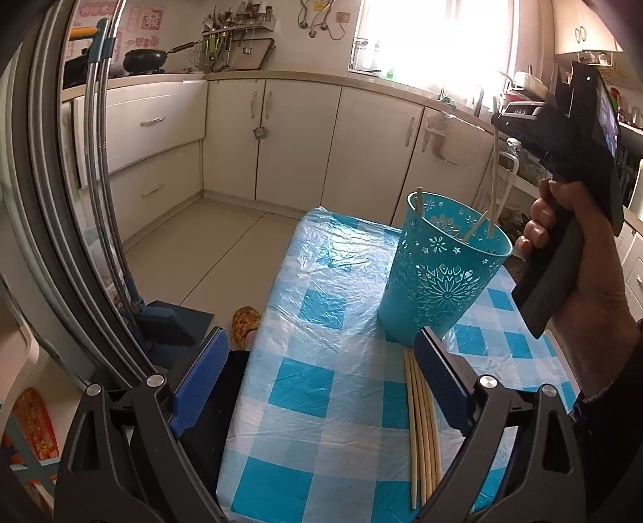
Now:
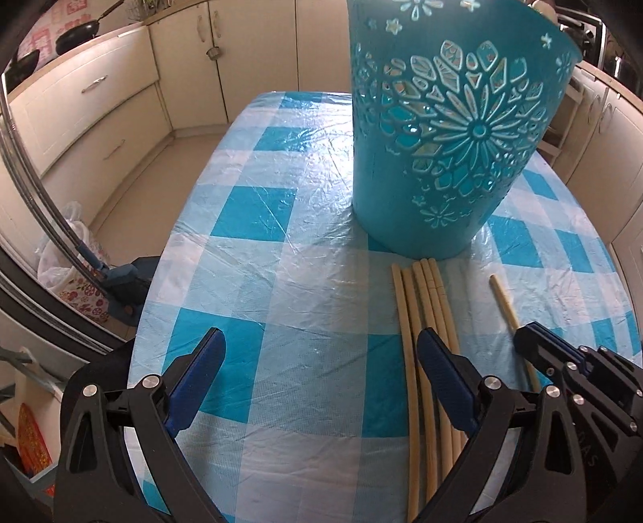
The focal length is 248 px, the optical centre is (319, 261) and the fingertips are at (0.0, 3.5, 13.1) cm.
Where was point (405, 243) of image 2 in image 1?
[405, 338]
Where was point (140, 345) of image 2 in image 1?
[253, 375]
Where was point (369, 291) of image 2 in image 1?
[385, 360]
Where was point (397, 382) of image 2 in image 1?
[402, 403]
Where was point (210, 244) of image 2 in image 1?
[298, 323]
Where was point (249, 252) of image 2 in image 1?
[322, 332]
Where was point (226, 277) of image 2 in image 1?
[310, 344]
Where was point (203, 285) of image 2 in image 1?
[297, 346]
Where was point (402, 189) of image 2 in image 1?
[409, 313]
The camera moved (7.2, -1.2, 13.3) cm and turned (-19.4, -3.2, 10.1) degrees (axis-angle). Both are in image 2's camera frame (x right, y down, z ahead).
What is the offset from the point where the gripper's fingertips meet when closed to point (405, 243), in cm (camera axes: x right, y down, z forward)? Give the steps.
In image 1: (405, 338)
Lens distortion: too large to triangulate
Estimated depth ≈ 14.8 cm
Right of the camera ≈ 5.4 cm
Down from the camera ≈ -1.2 cm
From the fingertips = (right, down, depth) - fingertips = (5.4, -1.2, 14.8) - (0.0, 3.5, 13.1) = (5.4, -4.7, 1.7) cm
Is that point where the fingertips would close? no
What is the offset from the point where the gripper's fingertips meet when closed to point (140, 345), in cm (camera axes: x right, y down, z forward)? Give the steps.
In image 1: (253, 375)
Lens distortion: too large to triangulate
Estimated depth ≈ 11.6 cm
Right of the camera ≈ -11.0 cm
Down from the camera ≈ 5.2 cm
From the fingertips = (right, down, depth) - fingertips = (-11.0, 5.2, 11.6) - (0.0, 3.5, 13.1) = (-11.0, 1.7, -1.5) cm
Is that point where the fingertips would close? no
